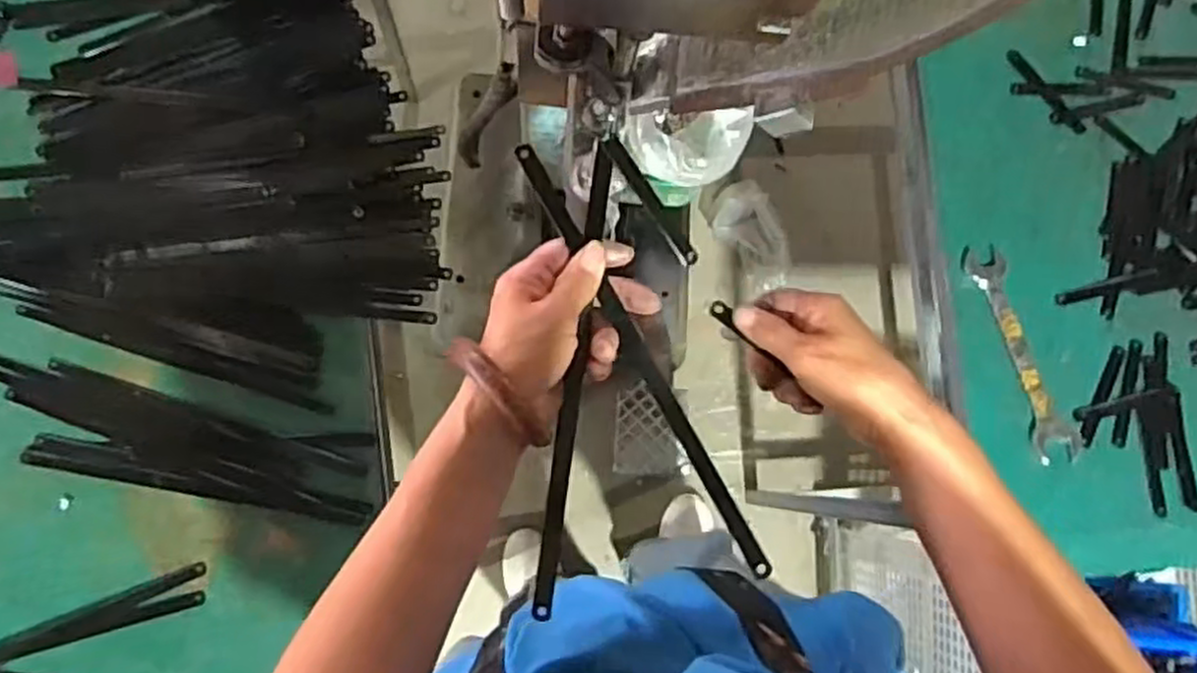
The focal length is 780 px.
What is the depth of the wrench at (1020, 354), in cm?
70.7
